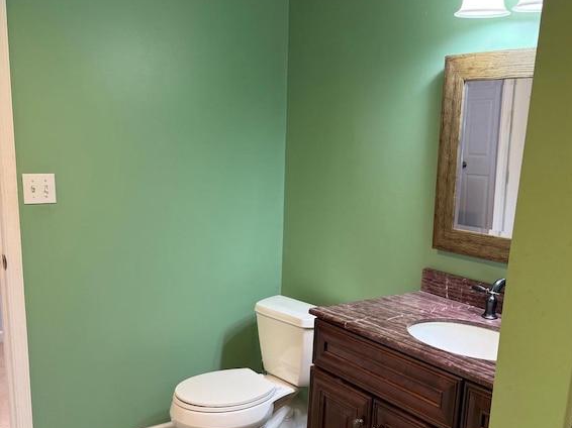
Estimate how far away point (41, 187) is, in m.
2.338
